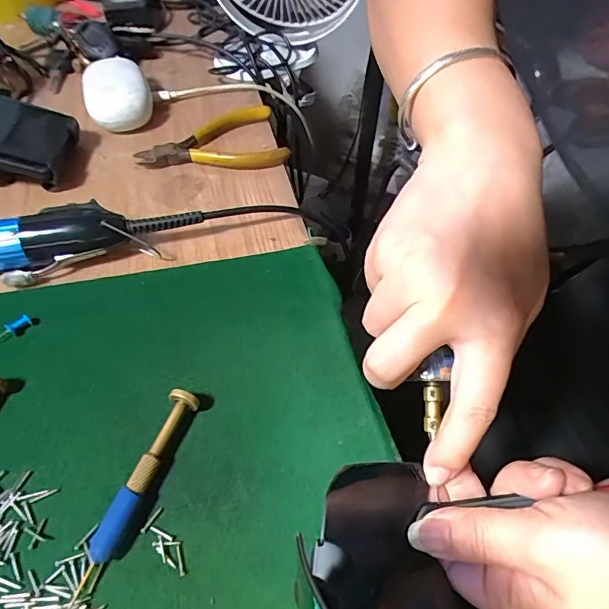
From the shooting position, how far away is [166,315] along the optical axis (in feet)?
0.905

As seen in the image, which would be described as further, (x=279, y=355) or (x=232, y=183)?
(x=232, y=183)

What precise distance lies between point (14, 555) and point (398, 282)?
0.203 meters

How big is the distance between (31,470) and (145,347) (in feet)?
0.267

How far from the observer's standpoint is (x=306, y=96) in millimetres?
501

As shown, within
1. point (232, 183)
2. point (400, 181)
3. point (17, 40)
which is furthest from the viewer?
point (400, 181)

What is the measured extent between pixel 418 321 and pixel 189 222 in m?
0.185

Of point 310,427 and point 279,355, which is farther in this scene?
point 279,355

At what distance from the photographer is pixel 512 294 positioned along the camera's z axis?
175mm

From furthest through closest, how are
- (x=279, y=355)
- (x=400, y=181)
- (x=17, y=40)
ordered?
(x=400, y=181), (x=17, y=40), (x=279, y=355)

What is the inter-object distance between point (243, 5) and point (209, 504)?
49.6 cm

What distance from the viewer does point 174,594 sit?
0.616ft

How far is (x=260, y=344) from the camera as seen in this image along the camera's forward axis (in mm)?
262

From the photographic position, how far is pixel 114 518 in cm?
19.6

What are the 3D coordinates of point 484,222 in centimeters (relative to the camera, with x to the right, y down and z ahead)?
(7.2, -3.3, 18.0)

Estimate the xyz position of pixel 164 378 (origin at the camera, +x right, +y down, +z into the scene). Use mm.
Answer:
(-77, 41, 249)

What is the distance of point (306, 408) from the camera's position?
9.40 inches

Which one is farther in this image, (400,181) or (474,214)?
(400,181)

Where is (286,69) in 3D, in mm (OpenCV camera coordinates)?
(-19, -244, 466)

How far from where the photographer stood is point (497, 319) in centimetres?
17.4

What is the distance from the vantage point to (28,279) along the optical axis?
0.284 metres

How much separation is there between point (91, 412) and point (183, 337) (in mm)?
62

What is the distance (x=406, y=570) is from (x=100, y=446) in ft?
0.508
